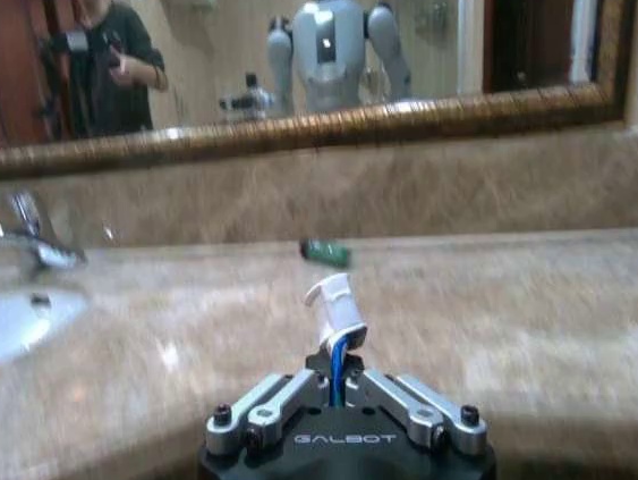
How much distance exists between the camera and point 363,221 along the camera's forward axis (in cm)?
67.5

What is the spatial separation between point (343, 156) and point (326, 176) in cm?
4.1

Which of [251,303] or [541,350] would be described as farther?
[251,303]

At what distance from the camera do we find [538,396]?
30.2cm

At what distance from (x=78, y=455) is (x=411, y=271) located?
16.90 inches

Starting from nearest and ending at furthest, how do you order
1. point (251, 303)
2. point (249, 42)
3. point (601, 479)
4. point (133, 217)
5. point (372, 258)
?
point (601, 479) < point (251, 303) < point (372, 258) < point (133, 217) < point (249, 42)

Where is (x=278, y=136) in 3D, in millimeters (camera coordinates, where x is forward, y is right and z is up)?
(667, -74, 140)

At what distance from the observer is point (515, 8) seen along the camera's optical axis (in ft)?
4.949

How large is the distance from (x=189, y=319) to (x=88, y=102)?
1508 millimetres

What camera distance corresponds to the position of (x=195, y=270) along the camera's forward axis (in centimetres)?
63.7

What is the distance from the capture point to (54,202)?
2.593 feet

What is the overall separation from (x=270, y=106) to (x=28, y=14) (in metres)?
1.696

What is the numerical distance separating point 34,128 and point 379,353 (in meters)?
2.574

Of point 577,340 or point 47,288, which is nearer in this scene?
point 577,340

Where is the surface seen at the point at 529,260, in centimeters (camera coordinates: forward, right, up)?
(53.6, 30.7, -2.2)

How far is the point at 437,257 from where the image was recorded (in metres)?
0.583

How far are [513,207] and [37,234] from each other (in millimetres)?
881

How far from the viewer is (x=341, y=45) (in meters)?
1.400

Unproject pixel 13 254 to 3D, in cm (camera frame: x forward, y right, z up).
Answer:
(80.8, -68.5, -2.5)

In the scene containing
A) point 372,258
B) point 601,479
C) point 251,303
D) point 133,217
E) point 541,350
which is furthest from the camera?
point 133,217

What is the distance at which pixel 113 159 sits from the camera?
737 mm

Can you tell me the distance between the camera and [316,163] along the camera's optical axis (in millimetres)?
672

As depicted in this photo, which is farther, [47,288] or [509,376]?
[47,288]
